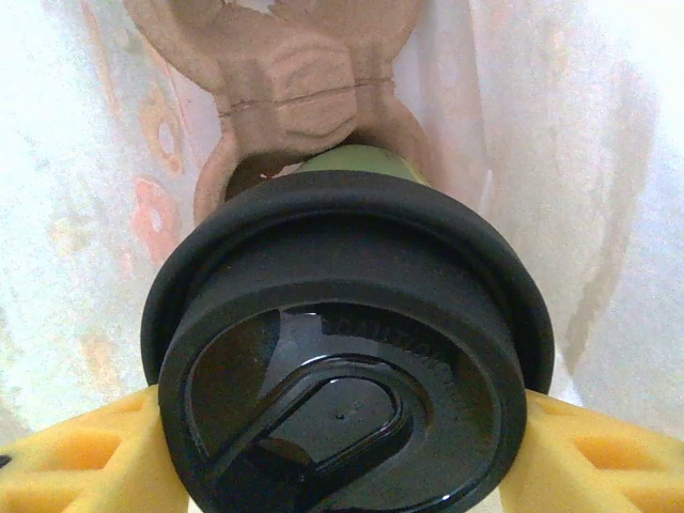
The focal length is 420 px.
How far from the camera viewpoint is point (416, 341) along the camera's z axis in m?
0.07

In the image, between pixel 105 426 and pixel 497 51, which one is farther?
pixel 497 51

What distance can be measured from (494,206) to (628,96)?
76 millimetres

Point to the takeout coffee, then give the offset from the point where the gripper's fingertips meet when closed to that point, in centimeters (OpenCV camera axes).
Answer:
(342,353), offset (-0.1, -1.7, -1.8)

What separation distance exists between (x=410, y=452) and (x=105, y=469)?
0.05 m

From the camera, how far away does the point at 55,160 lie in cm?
20.3

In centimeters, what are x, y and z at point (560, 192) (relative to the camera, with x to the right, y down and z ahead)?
(10.9, -3.1, 21.2)

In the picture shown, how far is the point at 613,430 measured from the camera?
72 millimetres

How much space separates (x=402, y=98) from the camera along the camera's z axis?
19.1 cm

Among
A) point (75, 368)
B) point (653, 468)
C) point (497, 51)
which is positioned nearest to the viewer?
point (653, 468)

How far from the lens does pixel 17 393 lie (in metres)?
0.26

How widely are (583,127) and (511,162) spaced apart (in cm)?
3.6

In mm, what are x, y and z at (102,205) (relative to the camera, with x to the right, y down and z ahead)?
(-126, -24, 214)

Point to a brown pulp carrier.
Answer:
(298, 75)

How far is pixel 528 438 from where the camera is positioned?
77 mm

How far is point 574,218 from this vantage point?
0.22 metres

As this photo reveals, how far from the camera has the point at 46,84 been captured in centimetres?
18.7

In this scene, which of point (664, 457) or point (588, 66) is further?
point (588, 66)
